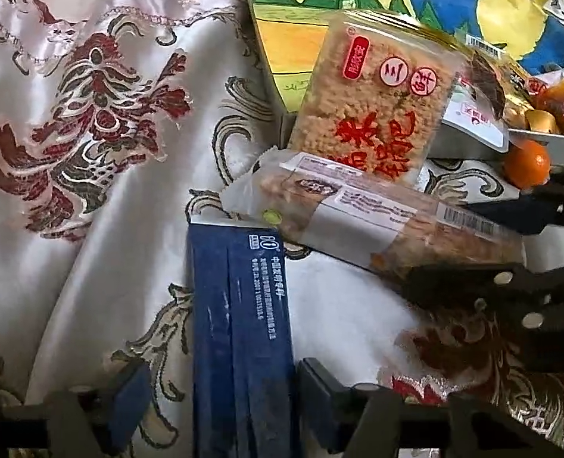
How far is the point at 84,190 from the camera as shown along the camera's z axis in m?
0.20

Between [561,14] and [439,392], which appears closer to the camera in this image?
[439,392]

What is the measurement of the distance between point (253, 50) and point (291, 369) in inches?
9.82

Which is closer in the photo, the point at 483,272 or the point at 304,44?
the point at 483,272

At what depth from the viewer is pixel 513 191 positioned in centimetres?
26.1

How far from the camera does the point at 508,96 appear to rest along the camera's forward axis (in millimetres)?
295

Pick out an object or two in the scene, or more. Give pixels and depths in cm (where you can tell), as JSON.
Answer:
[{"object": "clear-wrapped cake bar", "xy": [374, 219]}, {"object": "long blue box", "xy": [241, 343], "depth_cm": 16.1}]

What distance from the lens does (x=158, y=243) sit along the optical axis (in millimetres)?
187

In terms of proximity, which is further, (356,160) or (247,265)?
(356,160)

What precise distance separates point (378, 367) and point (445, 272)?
0.155ft

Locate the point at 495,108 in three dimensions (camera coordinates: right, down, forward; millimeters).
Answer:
(143, -81, 262)

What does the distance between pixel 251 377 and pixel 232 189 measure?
100 millimetres

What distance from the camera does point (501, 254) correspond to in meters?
0.18

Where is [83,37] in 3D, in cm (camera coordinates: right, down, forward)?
(-13.7, -14.1, 27.4)

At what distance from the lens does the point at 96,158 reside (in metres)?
0.22

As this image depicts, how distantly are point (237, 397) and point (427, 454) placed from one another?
0.262ft

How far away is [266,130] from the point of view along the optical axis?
271 mm

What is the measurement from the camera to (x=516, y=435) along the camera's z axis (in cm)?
7.0
